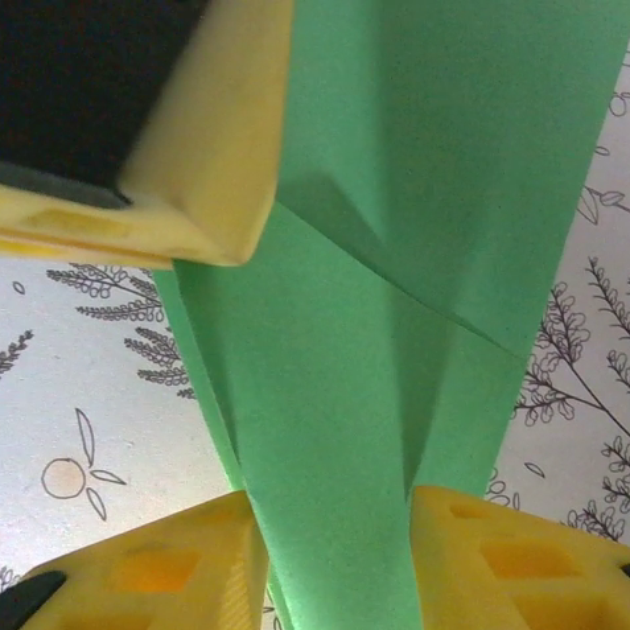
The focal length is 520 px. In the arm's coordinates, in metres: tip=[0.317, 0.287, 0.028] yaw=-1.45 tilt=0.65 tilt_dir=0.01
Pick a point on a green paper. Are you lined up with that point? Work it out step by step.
Green paper: at (345, 392)
Spot straight below the gripper: (341, 513)
Gap right in the image ≈ 0.001 m
Gap up in the image ≈ 0.021 m
Image right, in the arm's axes = (cos(yaw), sin(yaw)) = (cos(-1.45), sin(-1.45)) = (0.121, -0.993)
Image up, in the arm's axes = (-sin(yaw), cos(yaw)) = (0.993, 0.121)
Move = gap right × image right + gap up × image up = 0.001 × (0.121, -0.993) + 0.021 × (0.993, 0.121) = (0.021, 0.002) m
New position = tip + move = (0.317, 0.287) + (0.021, 0.002) = (0.338, 0.289) m
Distance to move = √(0.021² + 0.002²) = 0.021 m
Lined up (within 0.02 m)? 0.021 ≥ 0.02, so no
